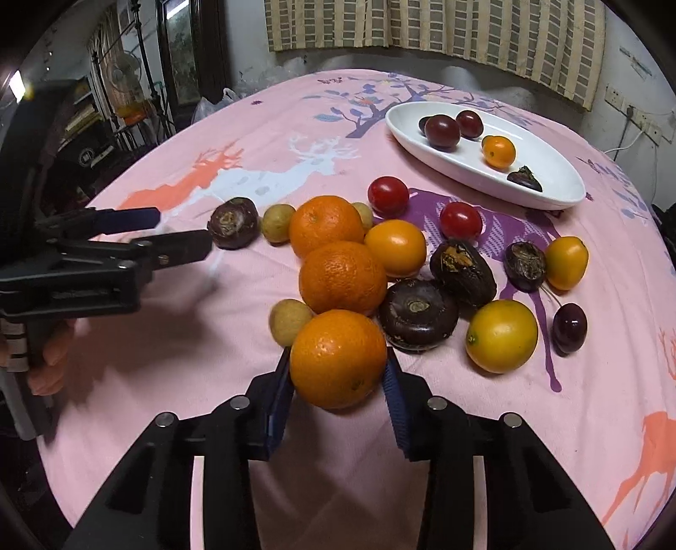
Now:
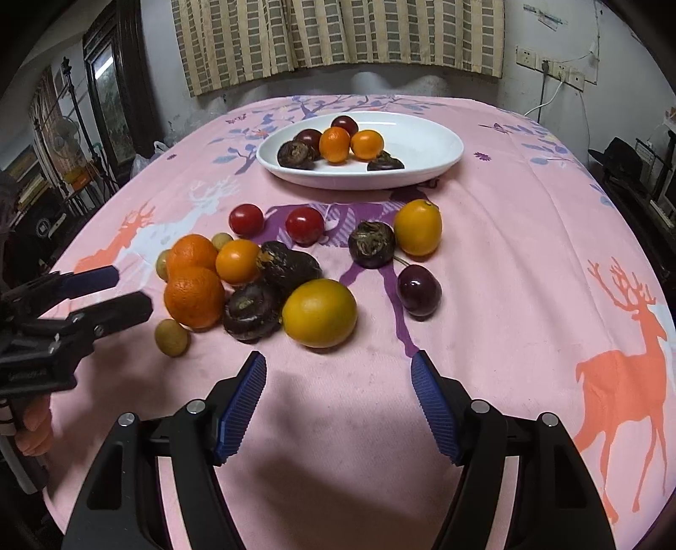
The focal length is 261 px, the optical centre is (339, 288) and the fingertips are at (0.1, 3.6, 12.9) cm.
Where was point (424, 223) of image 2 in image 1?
[580, 262]
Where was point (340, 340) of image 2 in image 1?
[514, 368]
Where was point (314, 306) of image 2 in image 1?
[515, 331]
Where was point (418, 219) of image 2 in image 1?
[576, 257]
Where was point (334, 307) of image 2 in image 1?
[531, 336]
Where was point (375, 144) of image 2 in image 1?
[508, 155]
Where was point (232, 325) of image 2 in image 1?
[405, 332]
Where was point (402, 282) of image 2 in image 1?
[562, 318]
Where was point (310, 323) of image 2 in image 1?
[510, 349]
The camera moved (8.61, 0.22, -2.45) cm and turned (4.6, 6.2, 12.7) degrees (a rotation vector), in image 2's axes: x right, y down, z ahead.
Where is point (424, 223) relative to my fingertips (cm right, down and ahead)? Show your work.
Same point in image 1: (580, 262)
Lens distortion: too large to triangulate
Depth: about 16.4 cm
Right of the camera: about 5.7 cm
Down from the camera: about -4.3 cm
Offset = (right, down, depth) - fingertips = (5.7, -4.3, 16.4) - (0.1, 3.6, 12.9) = (5.6, -7.9, 3.5) cm
Between the fingers? no
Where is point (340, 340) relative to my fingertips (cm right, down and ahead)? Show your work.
Same point in image 1: (514, 368)
Lens distortion: too large to triangulate
Depth: about 13.7 cm
Right of the camera = (x - centre x) * depth / focal length = (340 - 339) * 13.7 / 261 = 0.1 cm
Down from the camera = (y - centre y) * depth / focal length = (340 - 288) * 13.7 / 261 = 2.7 cm
Offset = (right, down, depth) - fingertips = (0.1, 2.7, 13.7) - (0.1, 3.6, 12.9) = (0.0, -0.9, 0.8) cm
Between the fingers? maybe
